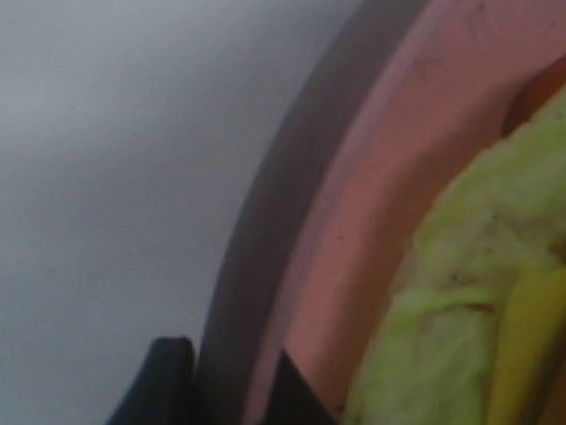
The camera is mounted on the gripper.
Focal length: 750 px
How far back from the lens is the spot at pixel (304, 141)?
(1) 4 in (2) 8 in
(1) 4 in
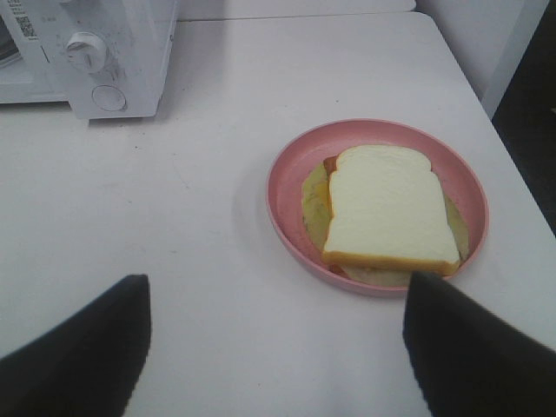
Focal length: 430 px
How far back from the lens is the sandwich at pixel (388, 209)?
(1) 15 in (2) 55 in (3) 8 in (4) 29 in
(1) 15 in
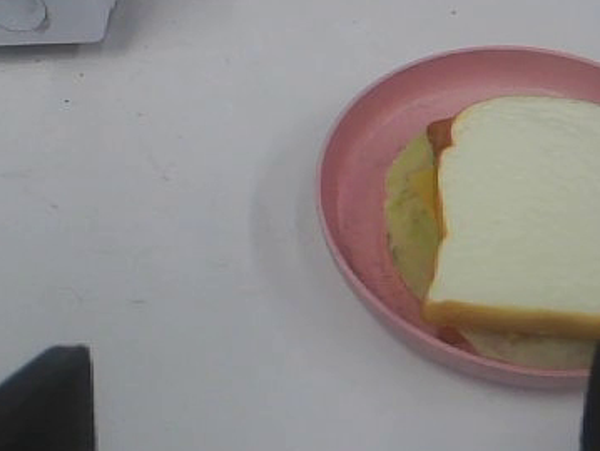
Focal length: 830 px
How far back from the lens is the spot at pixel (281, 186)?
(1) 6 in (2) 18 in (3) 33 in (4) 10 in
(2) 18 in
